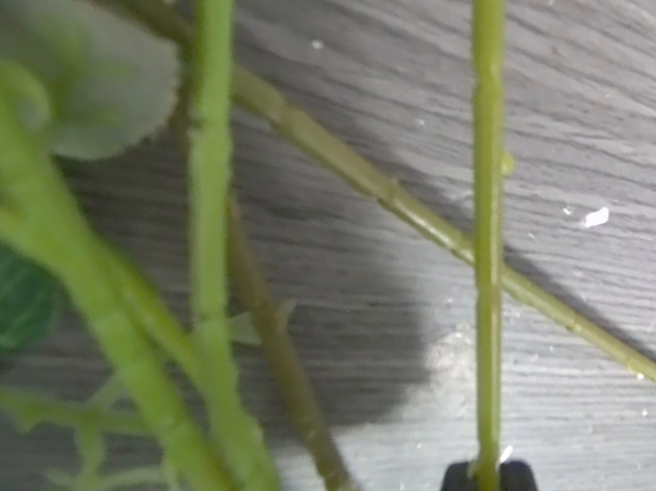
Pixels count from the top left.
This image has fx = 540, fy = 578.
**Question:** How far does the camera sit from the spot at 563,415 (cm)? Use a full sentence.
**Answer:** The camera is separated from the spot at 563,415 by 12.3 centimeters.

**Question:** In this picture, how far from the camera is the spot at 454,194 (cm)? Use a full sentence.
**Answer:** The z-distance from the camera to the spot at 454,194 is 9.7 centimeters.

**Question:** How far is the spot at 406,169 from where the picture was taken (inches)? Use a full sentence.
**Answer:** The spot at 406,169 sits 3.7 inches from the camera.

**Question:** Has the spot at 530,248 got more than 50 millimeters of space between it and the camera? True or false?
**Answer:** True.

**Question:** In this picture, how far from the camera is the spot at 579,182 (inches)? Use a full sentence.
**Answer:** The distance between the lens and the spot at 579,182 is 4.0 inches.

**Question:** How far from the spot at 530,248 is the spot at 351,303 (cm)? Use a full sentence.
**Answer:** The direct distance between the spot at 351,303 and the spot at 530,248 works out to 3.8 centimeters.

